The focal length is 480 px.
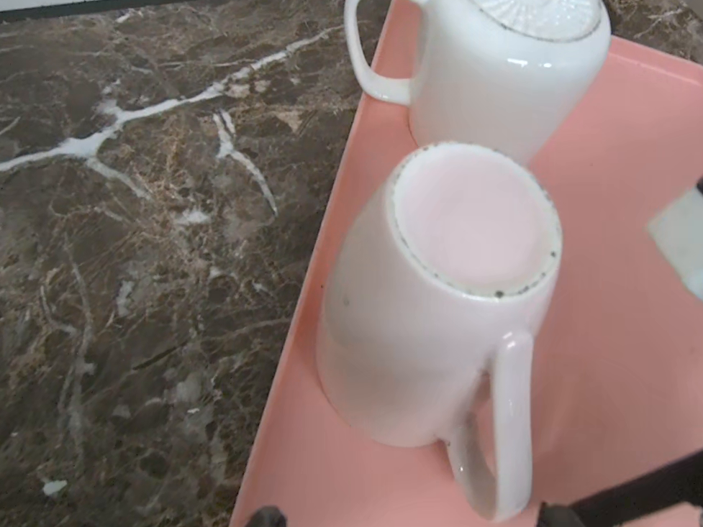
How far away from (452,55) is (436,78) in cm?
1.9

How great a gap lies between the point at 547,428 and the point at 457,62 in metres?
0.162

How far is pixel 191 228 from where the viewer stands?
0.803 feet

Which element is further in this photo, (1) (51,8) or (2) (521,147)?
(1) (51,8)

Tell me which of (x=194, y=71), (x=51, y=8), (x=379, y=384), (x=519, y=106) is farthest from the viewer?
(x=51, y=8)

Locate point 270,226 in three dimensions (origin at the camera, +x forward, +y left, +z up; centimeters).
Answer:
(25.0, 3.9, 1.7)

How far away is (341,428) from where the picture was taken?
20.3cm

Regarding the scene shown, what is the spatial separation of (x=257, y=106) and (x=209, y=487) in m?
0.189

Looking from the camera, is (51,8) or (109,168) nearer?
(109,168)

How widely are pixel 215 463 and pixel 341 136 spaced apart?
0.173m

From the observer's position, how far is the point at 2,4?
32.3 centimetres

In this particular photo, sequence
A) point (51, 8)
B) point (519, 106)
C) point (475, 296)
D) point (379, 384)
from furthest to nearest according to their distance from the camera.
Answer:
1. point (51, 8)
2. point (519, 106)
3. point (379, 384)
4. point (475, 296)

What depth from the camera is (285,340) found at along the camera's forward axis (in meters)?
0.223

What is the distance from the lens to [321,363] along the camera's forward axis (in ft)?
0.671

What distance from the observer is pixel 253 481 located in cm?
18.8

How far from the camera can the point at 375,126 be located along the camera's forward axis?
0.285m

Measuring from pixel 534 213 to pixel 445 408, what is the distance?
7.0cm

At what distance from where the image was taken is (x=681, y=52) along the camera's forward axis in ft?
1.214

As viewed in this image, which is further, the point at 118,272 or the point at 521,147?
the point at 521,147

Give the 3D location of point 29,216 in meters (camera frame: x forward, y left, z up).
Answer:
(0.240, 0.143, 0.020)

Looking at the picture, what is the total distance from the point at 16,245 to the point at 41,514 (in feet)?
0.354

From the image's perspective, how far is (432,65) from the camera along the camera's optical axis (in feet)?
0.760

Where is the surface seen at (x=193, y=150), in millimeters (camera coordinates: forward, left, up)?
(267, 81, 56)
